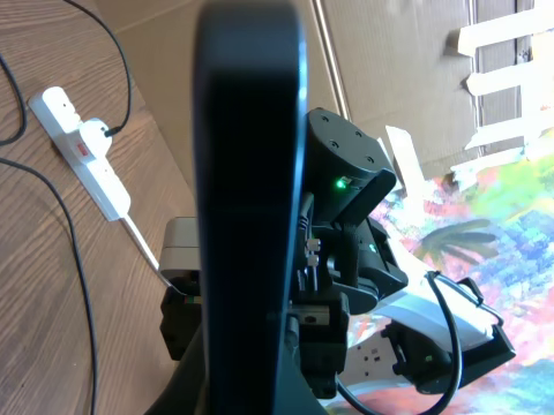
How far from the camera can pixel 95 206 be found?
53.9cm

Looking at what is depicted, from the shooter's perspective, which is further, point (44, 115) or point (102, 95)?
point (102, 95)

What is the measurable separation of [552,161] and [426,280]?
927 millimetres

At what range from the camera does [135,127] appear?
2.515 feet

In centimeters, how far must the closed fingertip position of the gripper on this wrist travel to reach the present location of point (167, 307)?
12.4

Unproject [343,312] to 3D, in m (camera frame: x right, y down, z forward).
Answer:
(0.036, 0.058, 0.209)

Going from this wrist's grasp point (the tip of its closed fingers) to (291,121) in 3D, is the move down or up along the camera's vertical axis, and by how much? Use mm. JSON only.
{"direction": "up", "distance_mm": 44}

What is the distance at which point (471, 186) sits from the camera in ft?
3.48

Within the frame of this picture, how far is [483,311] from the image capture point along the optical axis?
41.4 cm

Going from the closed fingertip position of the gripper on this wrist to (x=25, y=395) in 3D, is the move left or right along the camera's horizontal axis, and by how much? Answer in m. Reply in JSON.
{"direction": "left", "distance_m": 0.230}

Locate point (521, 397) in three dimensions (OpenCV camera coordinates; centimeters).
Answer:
(99.3, 77.6, 159.9)

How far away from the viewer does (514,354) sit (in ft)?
1.35

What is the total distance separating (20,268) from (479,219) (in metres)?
1.13

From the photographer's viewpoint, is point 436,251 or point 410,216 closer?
point 410,216

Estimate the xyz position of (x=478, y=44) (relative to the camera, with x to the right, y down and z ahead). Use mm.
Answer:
(446, -364, 866)

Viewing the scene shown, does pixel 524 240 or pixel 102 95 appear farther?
pixel 524 240

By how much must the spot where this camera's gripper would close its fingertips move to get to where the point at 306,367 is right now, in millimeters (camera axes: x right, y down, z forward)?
(25, 59, 124)

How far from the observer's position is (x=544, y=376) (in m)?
1.53

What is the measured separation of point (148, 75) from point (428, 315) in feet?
2.53

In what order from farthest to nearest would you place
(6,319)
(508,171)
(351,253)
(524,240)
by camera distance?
(524,240) → (508,171) → (6,319) → (351,253)

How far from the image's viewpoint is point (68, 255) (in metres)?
0.45

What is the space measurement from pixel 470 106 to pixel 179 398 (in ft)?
3.41

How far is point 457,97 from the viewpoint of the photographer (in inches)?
36.42

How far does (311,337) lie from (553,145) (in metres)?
1.08

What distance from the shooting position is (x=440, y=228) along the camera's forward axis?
113.0cm

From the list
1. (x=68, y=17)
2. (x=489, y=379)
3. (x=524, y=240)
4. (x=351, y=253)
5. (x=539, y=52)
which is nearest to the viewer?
(x=351, y=253)

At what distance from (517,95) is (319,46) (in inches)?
19.61
